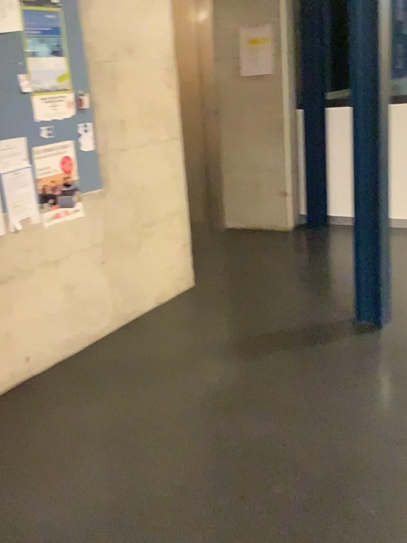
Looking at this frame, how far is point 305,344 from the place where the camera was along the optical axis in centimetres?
364

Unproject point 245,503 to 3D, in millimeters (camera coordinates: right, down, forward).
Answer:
(143, 796, 2370)

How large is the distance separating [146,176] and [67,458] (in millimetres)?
1969

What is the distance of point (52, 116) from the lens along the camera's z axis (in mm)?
3387

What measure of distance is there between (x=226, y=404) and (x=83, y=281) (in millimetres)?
1146

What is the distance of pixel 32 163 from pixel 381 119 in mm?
1777

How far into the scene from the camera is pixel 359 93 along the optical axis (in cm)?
342

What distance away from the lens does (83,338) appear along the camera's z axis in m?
3.76

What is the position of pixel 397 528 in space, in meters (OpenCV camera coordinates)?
(0.61, 0.81, 2.19)

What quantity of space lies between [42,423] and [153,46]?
2329 mm

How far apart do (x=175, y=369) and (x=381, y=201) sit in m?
1.38

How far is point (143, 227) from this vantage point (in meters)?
4.16

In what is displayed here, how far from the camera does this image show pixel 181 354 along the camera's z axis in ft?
11.9

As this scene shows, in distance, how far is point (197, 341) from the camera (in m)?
3.77

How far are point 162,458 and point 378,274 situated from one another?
5.38 ft

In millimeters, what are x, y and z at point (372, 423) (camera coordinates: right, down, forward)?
(690, 622, 2816)

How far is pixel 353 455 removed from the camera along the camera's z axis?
260cm

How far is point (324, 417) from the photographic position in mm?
2887
